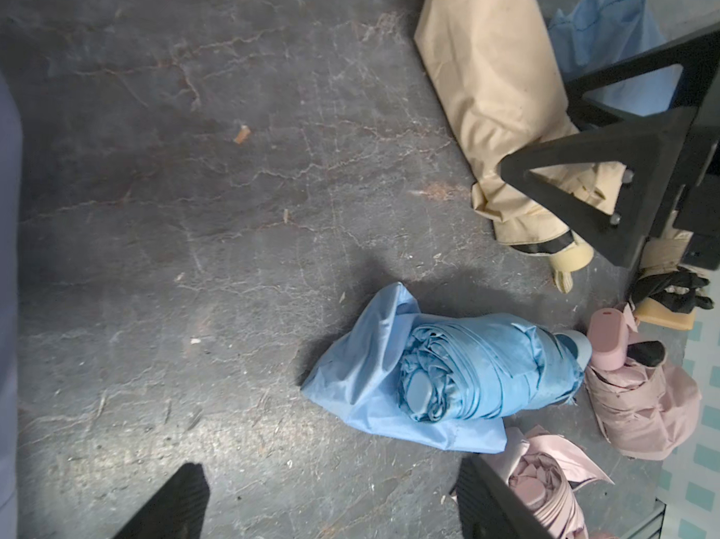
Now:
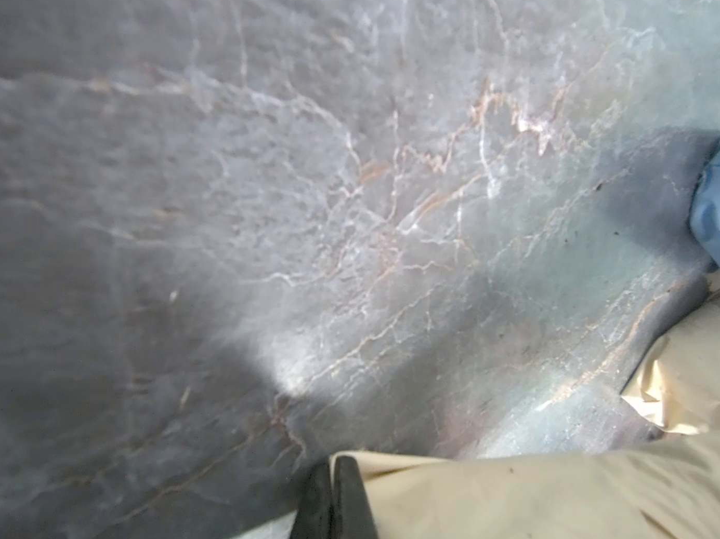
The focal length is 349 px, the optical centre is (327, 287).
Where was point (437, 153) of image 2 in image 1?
out of view
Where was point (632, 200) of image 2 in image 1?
hidden
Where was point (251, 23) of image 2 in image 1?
out of view
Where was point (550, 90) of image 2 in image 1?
out of view
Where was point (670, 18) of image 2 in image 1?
out of view
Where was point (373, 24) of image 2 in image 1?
out of view
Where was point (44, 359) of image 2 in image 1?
out of view
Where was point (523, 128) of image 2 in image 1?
out of view
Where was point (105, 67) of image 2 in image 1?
out of view
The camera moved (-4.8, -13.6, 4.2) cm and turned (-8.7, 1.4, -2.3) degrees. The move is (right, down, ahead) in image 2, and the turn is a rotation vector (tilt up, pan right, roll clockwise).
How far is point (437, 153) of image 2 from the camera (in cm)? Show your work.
Match in image 1: out of view, so can't triangulate
Depth ~ 8.5 cm
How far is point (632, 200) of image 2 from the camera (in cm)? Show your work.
Match in image 1: hidden, so can't triangulate
Depth ~ 15.4 cm
